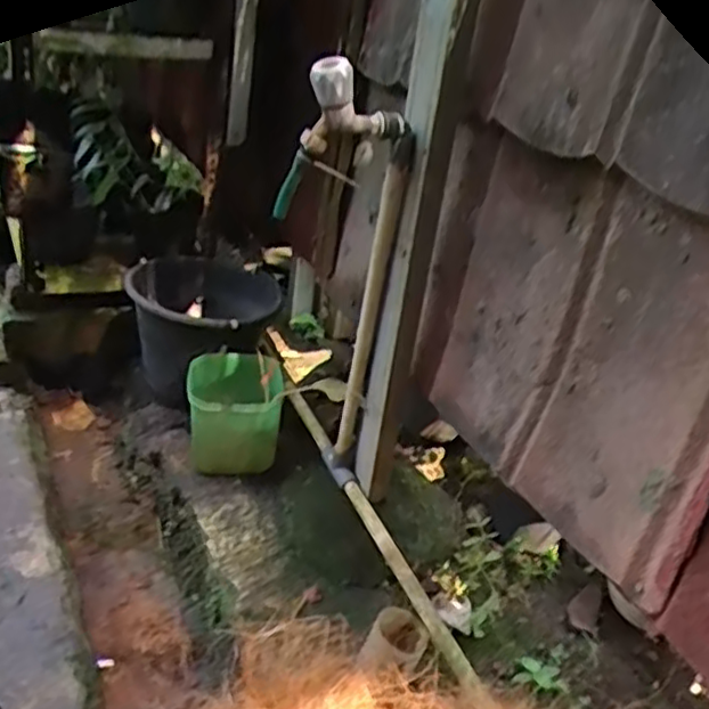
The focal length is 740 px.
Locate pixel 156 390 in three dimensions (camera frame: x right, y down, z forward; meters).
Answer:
(-0.333, 0.060, 1.253)

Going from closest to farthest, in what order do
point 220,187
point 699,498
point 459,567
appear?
point 699,498 → point 459,567 → point 220,187

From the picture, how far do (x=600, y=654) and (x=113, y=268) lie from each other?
1075 millimetres

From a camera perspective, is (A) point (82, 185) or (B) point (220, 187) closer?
(A) point (82, 185)

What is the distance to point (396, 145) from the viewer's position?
86.4 centimetres

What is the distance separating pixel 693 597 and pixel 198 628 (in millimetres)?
664

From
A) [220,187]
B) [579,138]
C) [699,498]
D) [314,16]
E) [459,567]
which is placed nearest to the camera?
[699,498]

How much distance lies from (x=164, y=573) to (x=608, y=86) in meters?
0.918

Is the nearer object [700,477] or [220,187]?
[700,477]

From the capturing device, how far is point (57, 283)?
4.494 ft

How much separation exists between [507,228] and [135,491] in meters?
0.763

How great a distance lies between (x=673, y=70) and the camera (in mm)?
631

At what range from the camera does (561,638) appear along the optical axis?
972 mm

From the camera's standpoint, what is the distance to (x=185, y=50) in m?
1.190

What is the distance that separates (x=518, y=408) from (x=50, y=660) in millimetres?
614

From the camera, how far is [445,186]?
0.896 meters

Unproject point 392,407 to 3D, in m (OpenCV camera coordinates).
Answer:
(0.052, 0.073, 1.022)

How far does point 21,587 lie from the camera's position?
37.42 inches

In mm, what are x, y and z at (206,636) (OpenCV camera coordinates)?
(-201, 385, 1015)

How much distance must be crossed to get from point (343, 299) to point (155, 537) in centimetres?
49.7

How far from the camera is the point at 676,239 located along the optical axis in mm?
668

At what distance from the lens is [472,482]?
1.212 metres

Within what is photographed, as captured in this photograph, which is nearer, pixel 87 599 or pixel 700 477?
pixel 700 477
